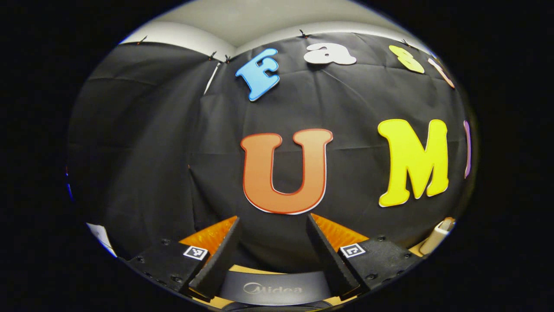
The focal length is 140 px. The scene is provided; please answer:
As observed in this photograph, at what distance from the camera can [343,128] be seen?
352 mm

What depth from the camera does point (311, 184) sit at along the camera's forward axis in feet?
1.17

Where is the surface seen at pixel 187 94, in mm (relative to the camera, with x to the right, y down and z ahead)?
(-454, -362, 517)

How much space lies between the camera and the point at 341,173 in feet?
1.10

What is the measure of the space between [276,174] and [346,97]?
352 millimetres

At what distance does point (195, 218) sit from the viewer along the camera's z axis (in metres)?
0.47

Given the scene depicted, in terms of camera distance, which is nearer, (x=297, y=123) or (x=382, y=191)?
(x=382, y=191)

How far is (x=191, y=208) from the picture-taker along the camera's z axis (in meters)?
0.47

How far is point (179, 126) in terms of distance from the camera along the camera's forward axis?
491mm

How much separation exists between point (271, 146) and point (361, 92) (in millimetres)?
357

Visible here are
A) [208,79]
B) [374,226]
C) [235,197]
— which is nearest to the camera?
[374,226]

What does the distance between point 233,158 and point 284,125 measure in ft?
0.70

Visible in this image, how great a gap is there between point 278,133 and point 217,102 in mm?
381

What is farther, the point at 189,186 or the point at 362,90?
the point at 189,186

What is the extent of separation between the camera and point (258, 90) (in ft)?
1.64

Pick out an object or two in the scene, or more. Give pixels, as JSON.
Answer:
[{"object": "lid", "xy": [273, 287]}]

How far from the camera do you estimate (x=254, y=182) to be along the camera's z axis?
0.41 metres

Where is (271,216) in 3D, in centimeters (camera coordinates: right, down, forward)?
(-1.5, 19.7, 37.5)
